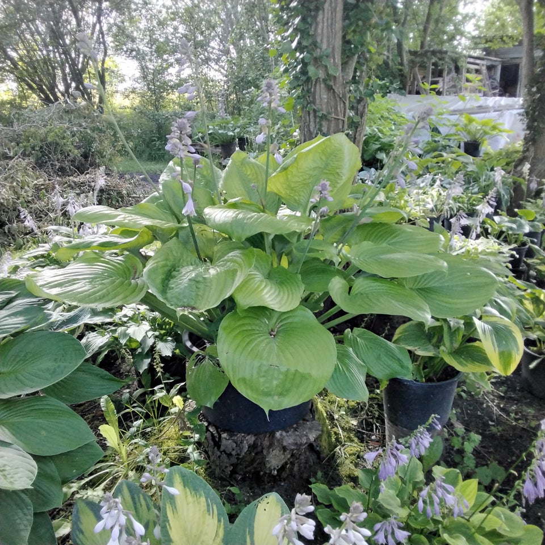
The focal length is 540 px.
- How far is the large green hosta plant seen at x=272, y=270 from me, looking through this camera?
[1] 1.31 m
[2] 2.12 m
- 1
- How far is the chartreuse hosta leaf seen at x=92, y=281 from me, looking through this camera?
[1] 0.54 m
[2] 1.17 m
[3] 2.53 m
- 2
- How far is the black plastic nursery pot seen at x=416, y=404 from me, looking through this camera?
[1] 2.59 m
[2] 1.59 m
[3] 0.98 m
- 2
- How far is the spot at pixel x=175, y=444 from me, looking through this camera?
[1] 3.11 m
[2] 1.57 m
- 2
